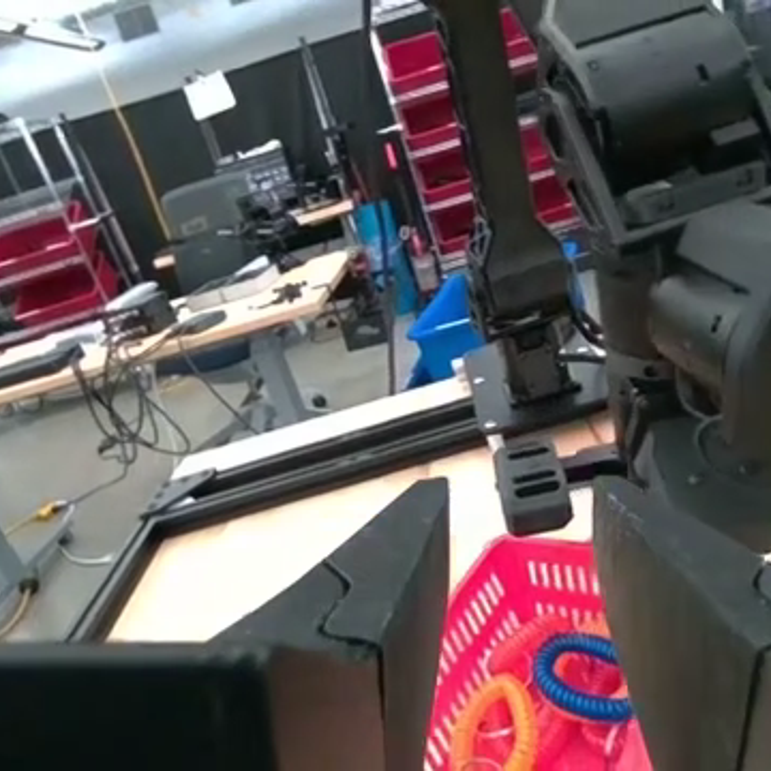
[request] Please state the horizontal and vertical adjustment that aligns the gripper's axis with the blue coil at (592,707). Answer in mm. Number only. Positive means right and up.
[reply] [44, -168]
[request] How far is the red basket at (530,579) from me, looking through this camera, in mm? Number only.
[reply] 363
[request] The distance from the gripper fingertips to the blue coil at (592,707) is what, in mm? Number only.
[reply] 217
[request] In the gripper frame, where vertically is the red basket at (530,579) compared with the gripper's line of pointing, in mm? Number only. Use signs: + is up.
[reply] -161
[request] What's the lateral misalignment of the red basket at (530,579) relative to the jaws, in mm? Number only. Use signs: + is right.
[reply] 25
